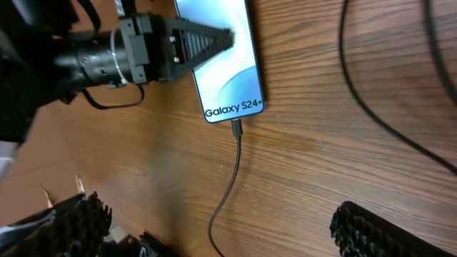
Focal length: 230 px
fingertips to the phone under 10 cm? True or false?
False.
